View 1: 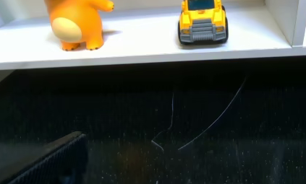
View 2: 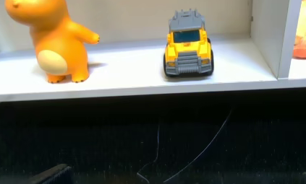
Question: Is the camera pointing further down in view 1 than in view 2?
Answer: Yes.

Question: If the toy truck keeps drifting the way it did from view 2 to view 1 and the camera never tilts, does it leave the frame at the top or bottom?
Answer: Top.

